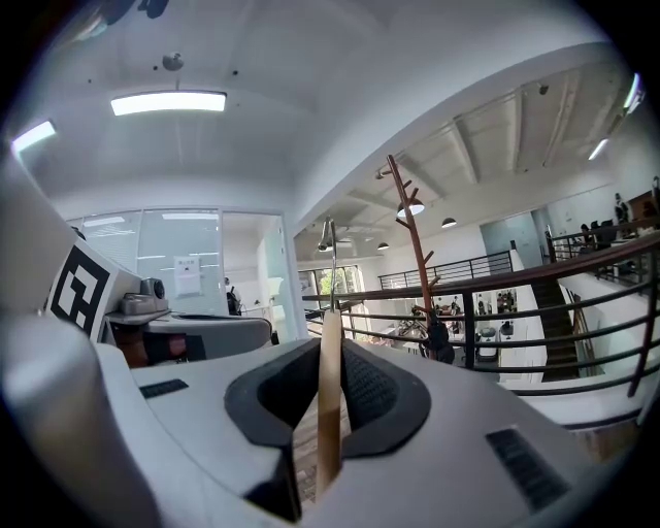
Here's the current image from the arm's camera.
From the lens, the point at (x=236, y=348) is about 11 cm away.
From the lens, the point at (x=266, y=338) is about 13 cm away.
From the lens, the point at (x=375, y=185) is about 411 cm away.
From the lens, the point at (x=320, y=172) is about 191 cm away.
From the lens, the point at (x=428, y=300) is about 64 cm away.
From the lens, the point at (x=237, y=185) is about 213 cm away.
Relative to the camera, the point at (x=220, y=140) sits at a depth of 195 cm.
